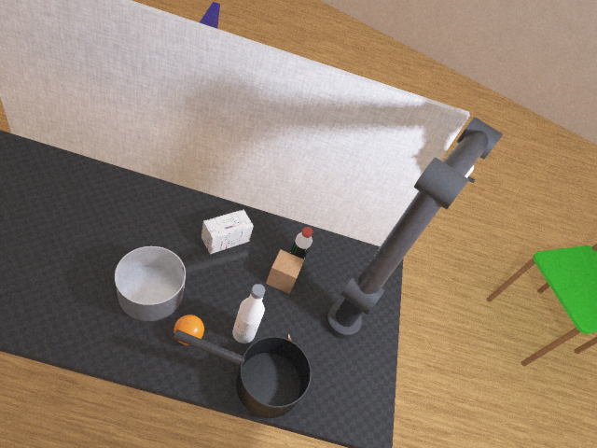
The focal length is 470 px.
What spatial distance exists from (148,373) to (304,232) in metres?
0.539

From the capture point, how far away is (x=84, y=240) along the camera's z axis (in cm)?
130.3

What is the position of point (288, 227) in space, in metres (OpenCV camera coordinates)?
(-0.031, 0.010, 1.500)

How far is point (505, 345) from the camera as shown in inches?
99.96

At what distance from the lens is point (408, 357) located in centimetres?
236.1

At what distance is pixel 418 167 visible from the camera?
5.047ft

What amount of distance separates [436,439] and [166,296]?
1.531 metres

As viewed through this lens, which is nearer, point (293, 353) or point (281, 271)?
point (293, 353)

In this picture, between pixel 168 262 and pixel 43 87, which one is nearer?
pixel 168 262

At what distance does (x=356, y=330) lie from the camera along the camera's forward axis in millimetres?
1295

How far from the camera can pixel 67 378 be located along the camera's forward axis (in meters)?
1.933

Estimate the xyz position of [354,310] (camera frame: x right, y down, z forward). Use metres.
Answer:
(0.143, 0.223, 1.221)

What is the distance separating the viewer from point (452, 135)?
1.421 metres

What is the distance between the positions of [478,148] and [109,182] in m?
1.053

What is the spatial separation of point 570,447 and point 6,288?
8.150ft

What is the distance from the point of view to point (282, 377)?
119.8cm

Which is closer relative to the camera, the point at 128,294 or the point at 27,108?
the point at 128,294

